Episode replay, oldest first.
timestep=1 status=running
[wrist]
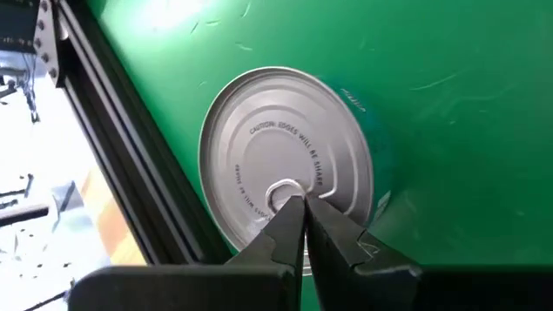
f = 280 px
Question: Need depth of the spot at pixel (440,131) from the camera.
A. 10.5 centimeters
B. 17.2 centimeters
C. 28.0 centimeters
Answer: A

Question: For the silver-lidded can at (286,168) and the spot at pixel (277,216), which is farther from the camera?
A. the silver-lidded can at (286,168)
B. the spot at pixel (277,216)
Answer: A

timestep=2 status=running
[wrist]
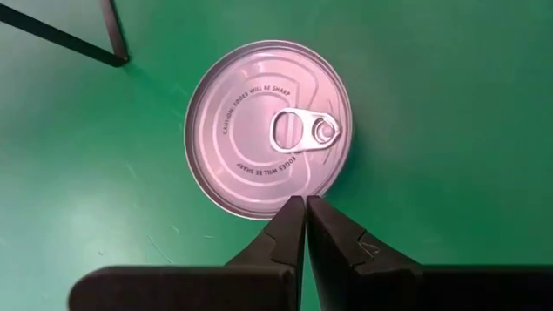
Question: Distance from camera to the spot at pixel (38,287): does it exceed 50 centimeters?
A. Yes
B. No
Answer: B

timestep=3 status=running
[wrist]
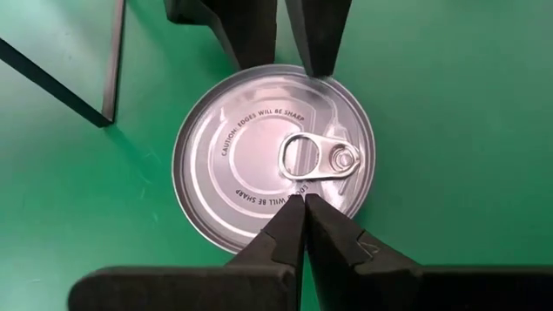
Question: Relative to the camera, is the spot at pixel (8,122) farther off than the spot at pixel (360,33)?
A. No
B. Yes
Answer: B

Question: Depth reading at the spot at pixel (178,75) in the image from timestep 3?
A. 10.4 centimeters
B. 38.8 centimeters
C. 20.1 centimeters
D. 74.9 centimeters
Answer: C

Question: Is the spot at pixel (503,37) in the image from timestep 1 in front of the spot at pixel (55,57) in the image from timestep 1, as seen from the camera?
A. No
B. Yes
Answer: B

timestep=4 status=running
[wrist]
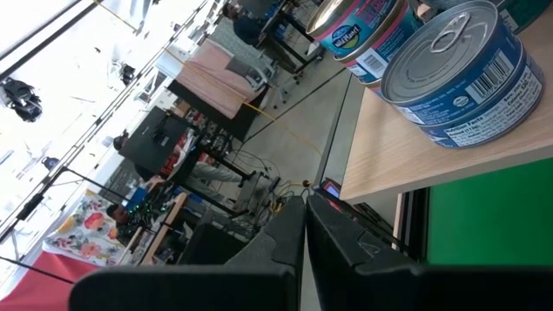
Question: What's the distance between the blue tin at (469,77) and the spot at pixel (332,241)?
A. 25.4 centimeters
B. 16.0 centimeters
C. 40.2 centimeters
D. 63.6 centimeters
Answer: B

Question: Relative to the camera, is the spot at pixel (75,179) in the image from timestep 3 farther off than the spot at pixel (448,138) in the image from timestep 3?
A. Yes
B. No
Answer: A

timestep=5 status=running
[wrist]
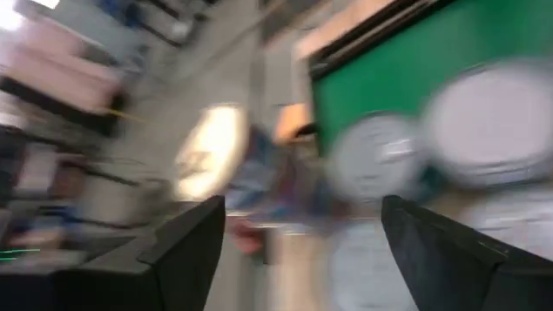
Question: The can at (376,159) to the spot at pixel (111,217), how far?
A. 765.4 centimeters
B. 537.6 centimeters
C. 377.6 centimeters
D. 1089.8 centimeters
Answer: C

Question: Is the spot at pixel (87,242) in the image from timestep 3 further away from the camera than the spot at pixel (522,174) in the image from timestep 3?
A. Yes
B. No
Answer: A

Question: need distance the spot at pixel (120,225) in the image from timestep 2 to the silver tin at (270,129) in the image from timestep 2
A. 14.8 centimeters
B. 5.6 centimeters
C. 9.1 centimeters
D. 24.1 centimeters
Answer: A

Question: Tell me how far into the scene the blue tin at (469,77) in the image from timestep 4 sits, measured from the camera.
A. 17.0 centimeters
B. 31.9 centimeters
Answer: A

